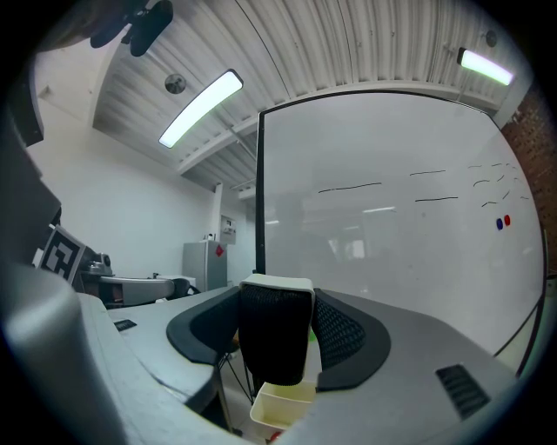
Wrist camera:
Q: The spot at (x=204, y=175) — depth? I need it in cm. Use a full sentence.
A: From where the picture was taken, the spot at (x=204, y=175) is about 267.3 centimeters away.
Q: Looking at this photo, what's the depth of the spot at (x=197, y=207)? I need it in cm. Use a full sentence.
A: The camera sees the spot at (x=197, y=207) at a depth of 251.6 centimeters.
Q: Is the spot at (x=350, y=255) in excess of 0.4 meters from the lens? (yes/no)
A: no
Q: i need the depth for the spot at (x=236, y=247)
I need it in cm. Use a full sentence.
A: The estimated depth of the spot at (x=236, y=247) from the camera is 309.8 centimeters.
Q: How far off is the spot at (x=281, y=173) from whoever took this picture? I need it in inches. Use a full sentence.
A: From the lens, the spot at (x=281, y=173) is about 11.7 inches away.
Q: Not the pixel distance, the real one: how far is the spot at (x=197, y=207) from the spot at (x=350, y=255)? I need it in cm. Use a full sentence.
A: The actual distance between the spot at (x=197, y=207) and the spot at (x=350, y=255) is close to 295.5 centimeters.
